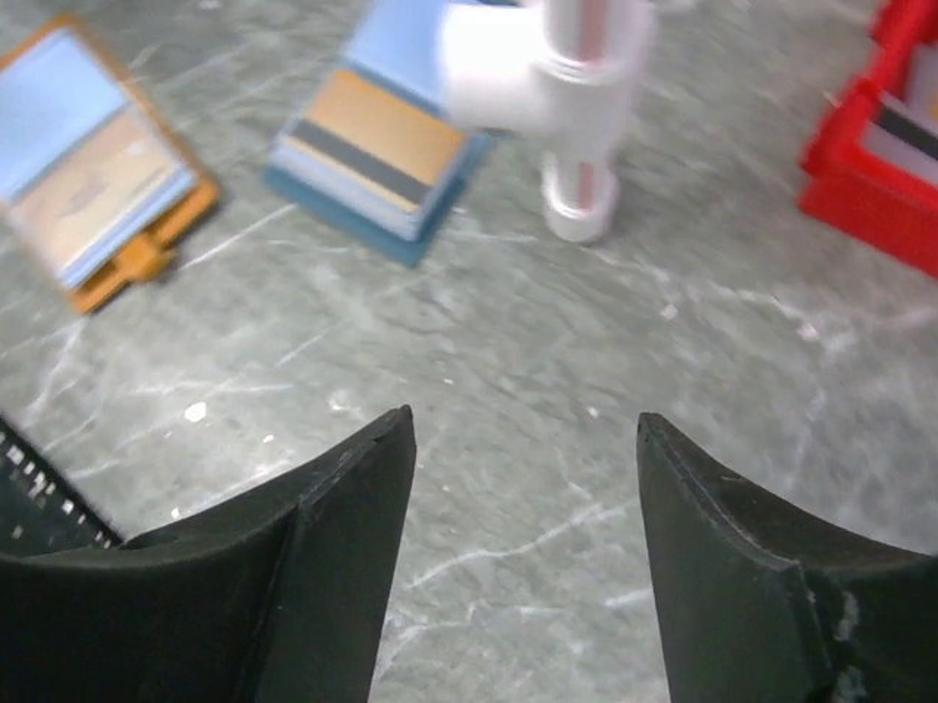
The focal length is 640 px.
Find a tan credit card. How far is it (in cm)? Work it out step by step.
Position in the image: (93, 189)
Endpoints: (30, 243), (156, 134)
Span in pixels = sqrt((156 - 30)^2 + (243 - 134)^2) = 167 px
True span ≈ 9.3 cm
Distance from the camera = focal length * true span / span in pixels = 640 * 9.3 / 167 = 35.6 cm
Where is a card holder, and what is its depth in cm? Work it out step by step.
Position in the image: (57, 138)
Endpoints: (9, 220), (150, 105)
Span in pixels = sqrt((150 - 9)^2 + (220 - 105)^2) = 182 px
True span ≈ 10.1 cm
Distance from the camera = focal length * true span / span in pixels = 640 * 10.1 / 182 = 35.5 cm
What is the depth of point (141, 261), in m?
0.345
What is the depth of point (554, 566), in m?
0.330
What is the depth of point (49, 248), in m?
0.349
